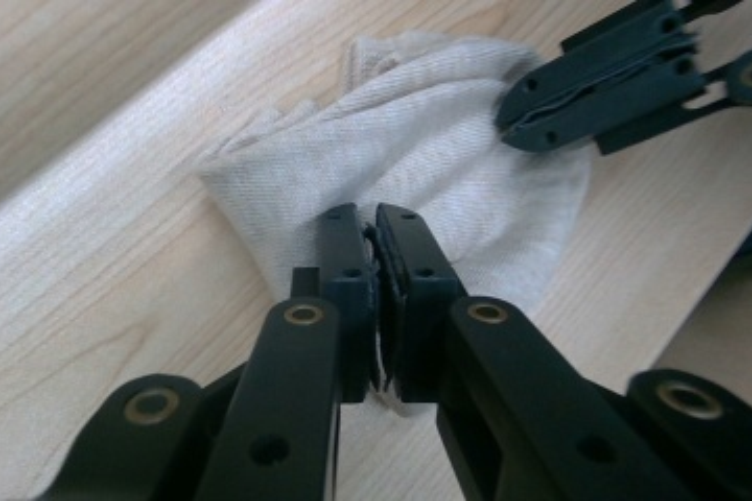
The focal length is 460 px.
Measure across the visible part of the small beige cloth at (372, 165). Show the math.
Physical size: about 10.3 cm
Edge pixels: (203, 157), (585, 176)
Size in the image = sqrt((585 - 203)^2 + (176 - 157)^2) = 382 px
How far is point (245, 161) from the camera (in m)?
0.089
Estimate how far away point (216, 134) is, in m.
0.118
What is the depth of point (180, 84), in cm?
11.6
